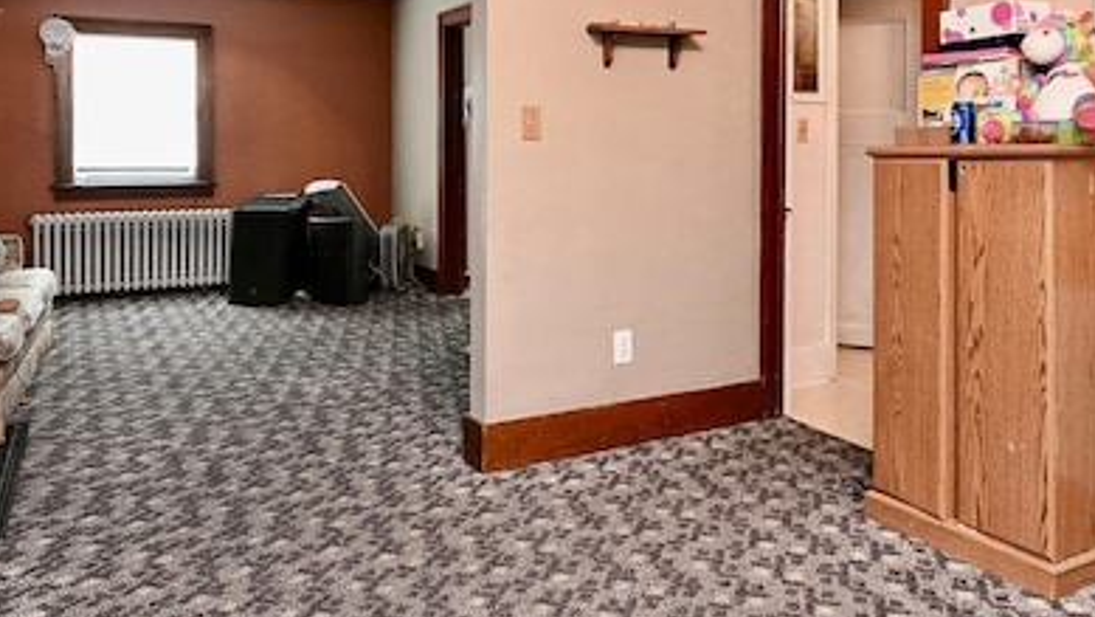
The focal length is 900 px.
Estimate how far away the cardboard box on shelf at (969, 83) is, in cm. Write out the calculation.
Endpoints: (915, 81), (1022, 81)
Physical size ≈ 31.0 cm
Size in the image = 1022 − 915 = 107 px
Distance = focal length × physical size ÷ size in the image = 900 × 31.0 ÷ 107 = 260.7 cm
